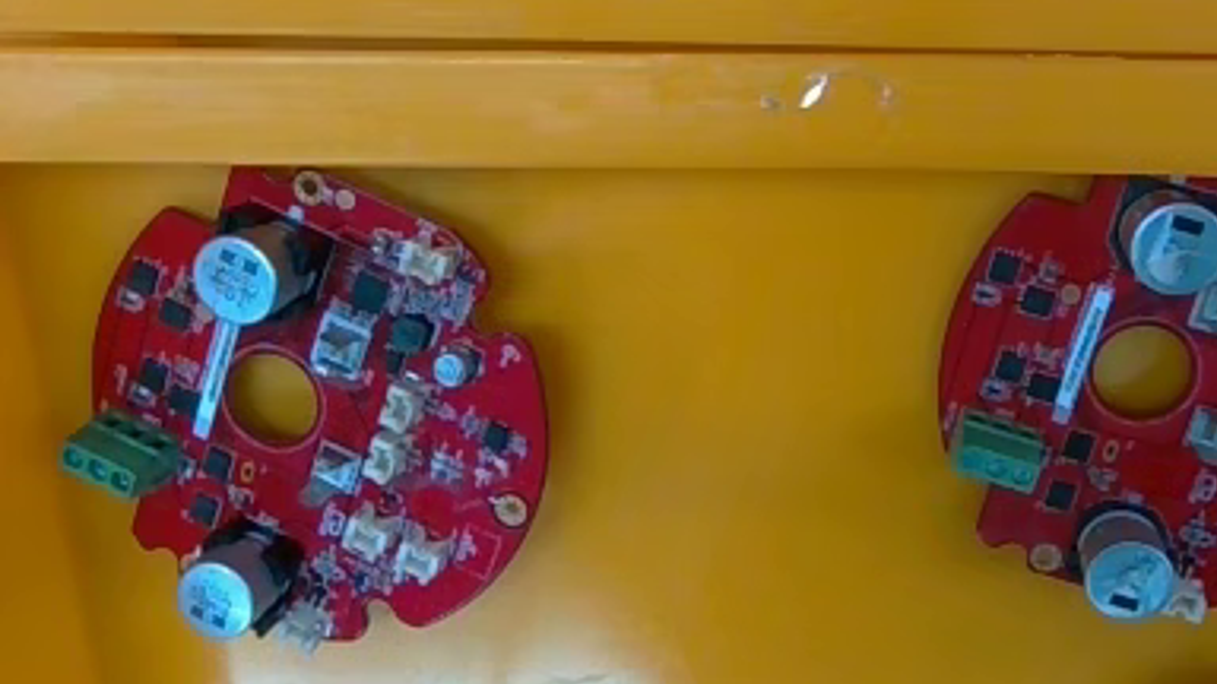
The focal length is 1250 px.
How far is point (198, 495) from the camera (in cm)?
24.3
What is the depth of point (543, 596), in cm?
25.9
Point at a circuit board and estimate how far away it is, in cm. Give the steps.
Location: (397, 489)
Endpoints: (116, 276), (525, 531)
Size in pixels = √((525 − 116)² + (531 − 276)²) = 482 px
Real size ≈ 9.1 cm
Depth = focal length × real size ÷ size in pixels = 1250 × 9.1 ÷ 482 = 23.6 cm
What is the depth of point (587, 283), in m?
0.236
